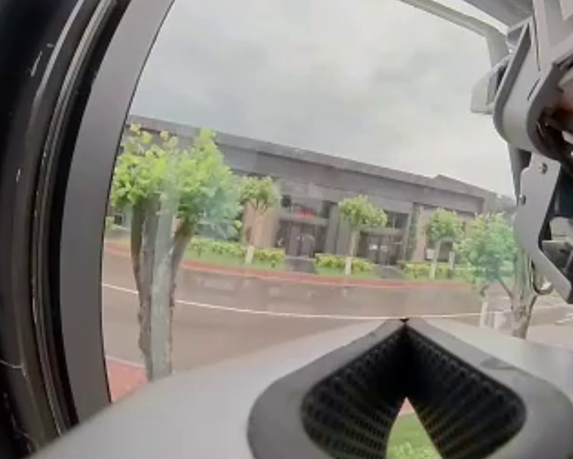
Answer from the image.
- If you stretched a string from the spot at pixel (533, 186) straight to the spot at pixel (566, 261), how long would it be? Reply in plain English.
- Straight line: 1.5 in.
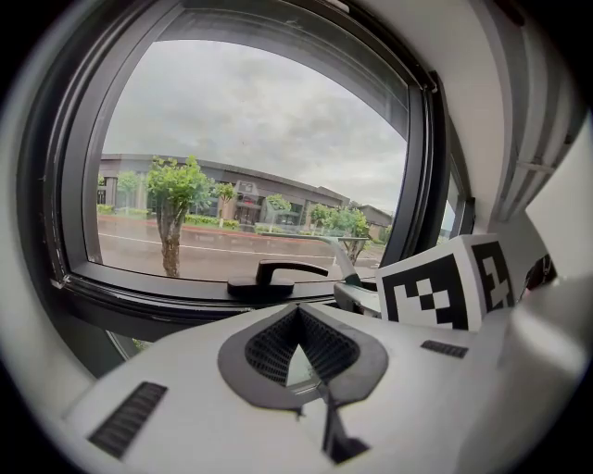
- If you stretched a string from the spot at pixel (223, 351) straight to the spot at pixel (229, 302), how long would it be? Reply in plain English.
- Straight line: 6.8 in.
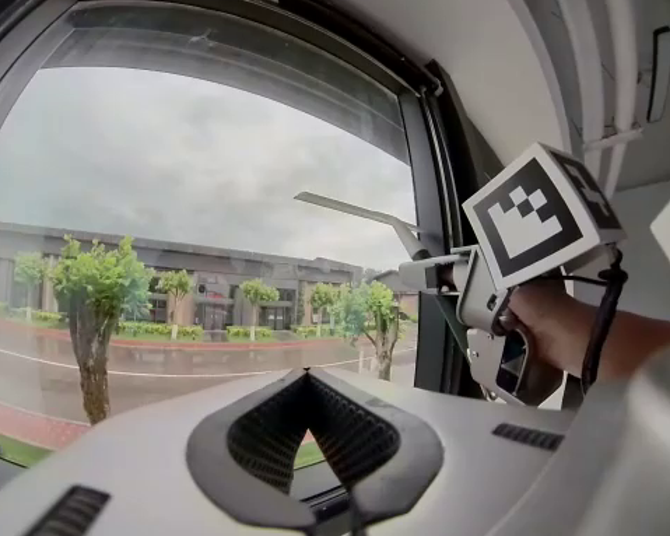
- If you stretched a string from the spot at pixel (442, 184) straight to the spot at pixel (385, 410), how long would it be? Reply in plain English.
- Straight line: 17.0 in.
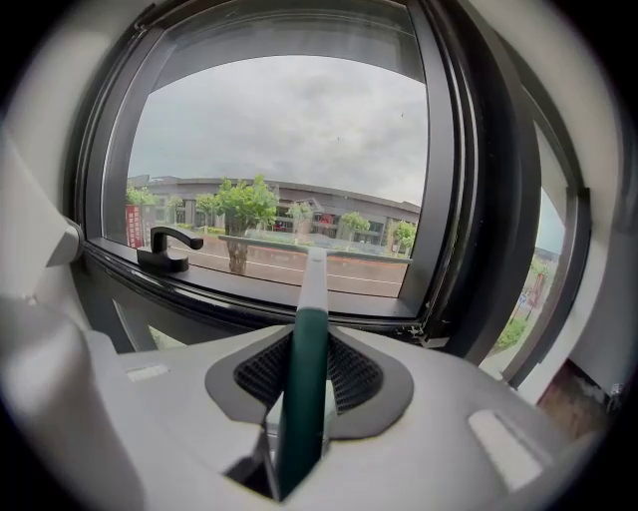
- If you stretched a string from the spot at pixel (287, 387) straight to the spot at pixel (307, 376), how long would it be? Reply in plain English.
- Straight line: 0.6 in.
